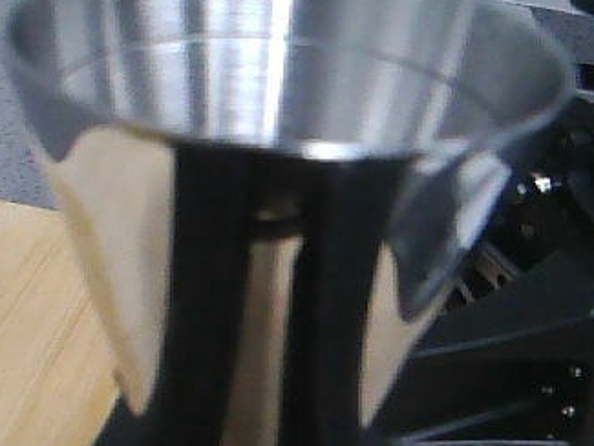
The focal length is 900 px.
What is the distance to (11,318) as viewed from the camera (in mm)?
267

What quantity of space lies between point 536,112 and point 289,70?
0.111ft

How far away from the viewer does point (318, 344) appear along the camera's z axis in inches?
2.89

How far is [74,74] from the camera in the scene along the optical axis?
0.096m

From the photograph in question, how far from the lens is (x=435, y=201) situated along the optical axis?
0.226ft

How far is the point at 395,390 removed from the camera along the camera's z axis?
0.675 ft

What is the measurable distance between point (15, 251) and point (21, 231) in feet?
0.043

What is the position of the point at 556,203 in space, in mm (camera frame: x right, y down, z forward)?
(67, -5, 239)

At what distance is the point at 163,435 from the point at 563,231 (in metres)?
0.174

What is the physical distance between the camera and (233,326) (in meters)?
0.072

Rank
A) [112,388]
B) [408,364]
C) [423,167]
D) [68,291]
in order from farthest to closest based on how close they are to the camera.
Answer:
[68,291], [112,388], [408,364], [423,167]

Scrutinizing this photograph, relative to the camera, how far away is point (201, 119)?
108mm

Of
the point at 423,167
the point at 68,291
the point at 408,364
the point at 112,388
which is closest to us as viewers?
the point at 423,167

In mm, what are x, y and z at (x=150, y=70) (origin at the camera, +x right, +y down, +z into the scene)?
(-17, -18, 105)

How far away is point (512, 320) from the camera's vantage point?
203 millimetres

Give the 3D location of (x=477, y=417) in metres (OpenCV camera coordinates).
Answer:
(0.042, 0.046, 0.217)

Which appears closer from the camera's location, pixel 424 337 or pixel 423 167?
pixel 423 167

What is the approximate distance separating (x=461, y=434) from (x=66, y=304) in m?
0.129

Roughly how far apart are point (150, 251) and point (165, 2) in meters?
0.045

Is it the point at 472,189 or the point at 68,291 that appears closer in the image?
the point at 472,189

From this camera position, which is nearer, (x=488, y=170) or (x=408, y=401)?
(x=488, y=170)

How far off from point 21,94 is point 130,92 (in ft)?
0.090

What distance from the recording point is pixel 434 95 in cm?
10.7
